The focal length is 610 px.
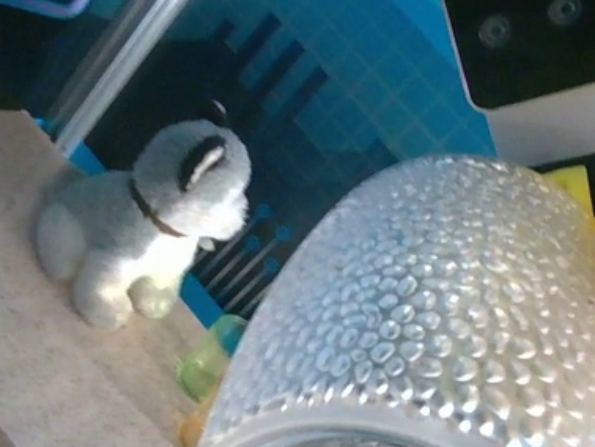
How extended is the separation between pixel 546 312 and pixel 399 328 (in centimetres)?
2.0

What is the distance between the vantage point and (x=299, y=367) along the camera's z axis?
68mm

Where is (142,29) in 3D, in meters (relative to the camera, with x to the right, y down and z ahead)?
(-0.185, -0.233, 0.776)

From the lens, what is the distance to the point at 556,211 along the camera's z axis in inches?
3.75

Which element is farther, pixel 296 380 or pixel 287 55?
pixel 287 55

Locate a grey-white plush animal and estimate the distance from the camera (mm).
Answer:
[144, 227], 595 mm

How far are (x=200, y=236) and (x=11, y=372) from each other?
0.693 ft

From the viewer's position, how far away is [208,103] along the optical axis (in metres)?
0.784

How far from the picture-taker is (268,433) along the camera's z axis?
0.064 m

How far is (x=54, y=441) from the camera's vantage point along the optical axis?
1.638ft

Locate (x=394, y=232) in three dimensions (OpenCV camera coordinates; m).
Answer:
(0.014, 0.001, 0.087)

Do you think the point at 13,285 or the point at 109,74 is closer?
the point at 13,285

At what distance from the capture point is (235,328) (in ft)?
2.112

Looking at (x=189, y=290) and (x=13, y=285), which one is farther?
(x=189, y=290)

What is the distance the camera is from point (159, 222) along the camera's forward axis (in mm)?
595

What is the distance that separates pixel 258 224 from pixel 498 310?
708mm

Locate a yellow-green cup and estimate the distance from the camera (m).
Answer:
(210, 356), 0.649 m

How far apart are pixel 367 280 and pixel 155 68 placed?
783 mm

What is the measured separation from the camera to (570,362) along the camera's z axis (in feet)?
0.225
